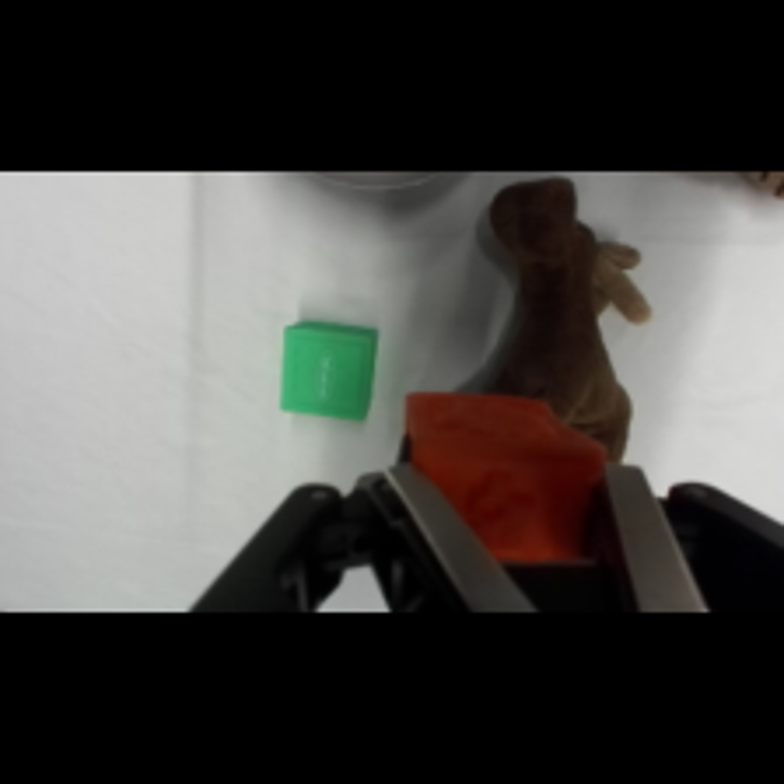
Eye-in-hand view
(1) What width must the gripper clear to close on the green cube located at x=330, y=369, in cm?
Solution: 5.3cm.
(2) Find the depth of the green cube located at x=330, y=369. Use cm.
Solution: 26.1cm.
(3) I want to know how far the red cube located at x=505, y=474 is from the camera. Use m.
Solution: 0.112m.
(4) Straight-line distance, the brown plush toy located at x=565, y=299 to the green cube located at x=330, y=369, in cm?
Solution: 14.6cm.
